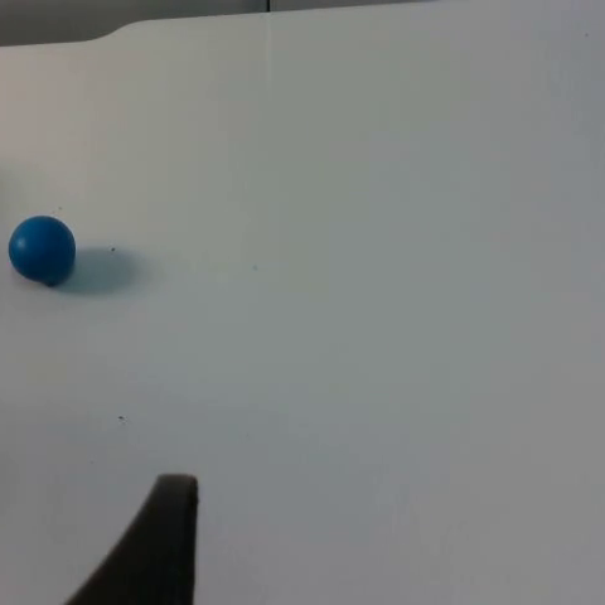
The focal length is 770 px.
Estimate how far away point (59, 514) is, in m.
0.410
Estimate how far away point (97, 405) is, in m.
0.453
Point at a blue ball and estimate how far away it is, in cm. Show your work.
Pixel: (42, 242)
Edge pixels: (10, 238), (74, 259)
Span in pixels = sqrt((74 - 10)**2 + (259 - 238)**2) = 67 px
Actual span ~ 4.1 cm
Depth = focal length * actual span / span in pixels = 770 * 4.1 / 67 = 47.1 cm
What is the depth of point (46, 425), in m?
0.445
